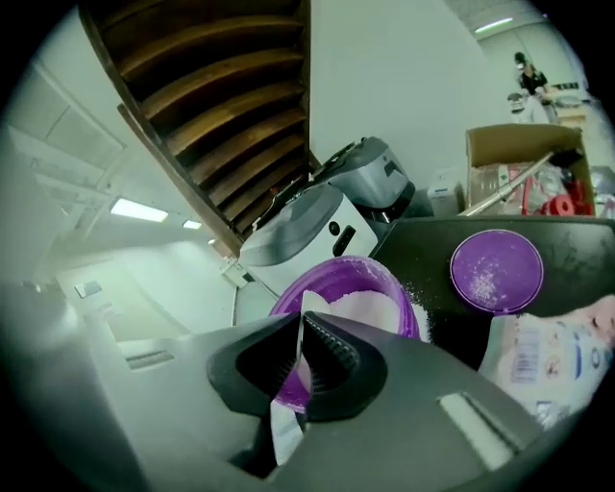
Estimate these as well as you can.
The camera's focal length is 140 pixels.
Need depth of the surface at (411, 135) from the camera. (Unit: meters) approx. 0.751 meters
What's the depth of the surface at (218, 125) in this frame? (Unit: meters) approx. 0.690 meters
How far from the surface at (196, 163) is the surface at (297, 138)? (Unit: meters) approx. 1.059 meters
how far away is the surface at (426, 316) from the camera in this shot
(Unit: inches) approx. 7.3 inches
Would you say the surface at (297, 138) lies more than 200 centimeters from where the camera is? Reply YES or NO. NO
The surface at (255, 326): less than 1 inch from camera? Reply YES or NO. NO
